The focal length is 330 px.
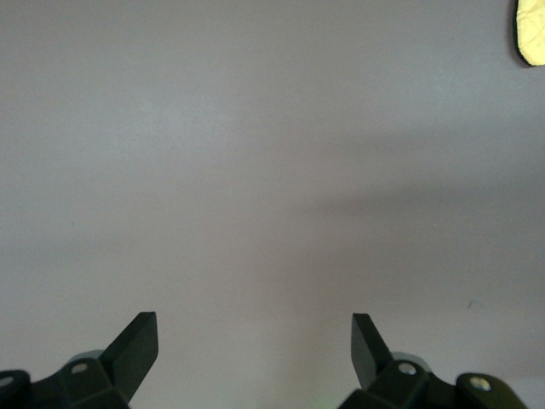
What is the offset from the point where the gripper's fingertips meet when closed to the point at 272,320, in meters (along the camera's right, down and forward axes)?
(0.004, 0.153, 0.467)

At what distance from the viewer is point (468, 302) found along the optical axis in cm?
62.2

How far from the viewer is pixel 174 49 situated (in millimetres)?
525

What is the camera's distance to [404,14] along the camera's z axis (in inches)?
20.15

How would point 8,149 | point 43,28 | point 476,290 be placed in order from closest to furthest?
1. point 43,28
2. point 8,149
3. point 476,290

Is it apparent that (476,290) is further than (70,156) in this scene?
Yes

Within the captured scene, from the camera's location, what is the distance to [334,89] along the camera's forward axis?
0.537 m

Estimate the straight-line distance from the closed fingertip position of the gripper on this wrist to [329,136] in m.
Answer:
0.442

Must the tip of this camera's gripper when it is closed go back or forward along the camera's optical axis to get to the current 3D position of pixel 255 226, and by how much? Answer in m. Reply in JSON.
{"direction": "forward", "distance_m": 0.425}

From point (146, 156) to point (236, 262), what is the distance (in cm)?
24.4

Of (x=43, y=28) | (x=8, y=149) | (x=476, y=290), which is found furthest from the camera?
(x=476, y=290)

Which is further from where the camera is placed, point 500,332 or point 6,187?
point 500,332

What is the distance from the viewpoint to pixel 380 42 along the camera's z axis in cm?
52.1

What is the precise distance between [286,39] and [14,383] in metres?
0.537

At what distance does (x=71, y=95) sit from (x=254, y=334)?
532 mm

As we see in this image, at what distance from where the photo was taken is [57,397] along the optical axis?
0.325 ft

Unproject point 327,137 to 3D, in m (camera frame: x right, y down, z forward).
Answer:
(0.088, -0.118, 0.554)

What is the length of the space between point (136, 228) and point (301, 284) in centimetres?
31.7

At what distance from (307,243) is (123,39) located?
0.455 m

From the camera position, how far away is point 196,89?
53.9 cm

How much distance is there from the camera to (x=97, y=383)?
0.104 m

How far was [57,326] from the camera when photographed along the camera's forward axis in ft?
2.091

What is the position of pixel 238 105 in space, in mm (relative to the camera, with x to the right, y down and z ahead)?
(-61, -170, 543)

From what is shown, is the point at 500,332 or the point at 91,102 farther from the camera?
the point at 500,332

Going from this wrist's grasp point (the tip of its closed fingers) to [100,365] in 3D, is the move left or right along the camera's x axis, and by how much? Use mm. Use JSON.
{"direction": "left", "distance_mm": 50}

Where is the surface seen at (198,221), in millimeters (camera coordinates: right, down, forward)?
(-136, 23, 588)

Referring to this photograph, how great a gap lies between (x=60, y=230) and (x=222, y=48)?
0.430 meters
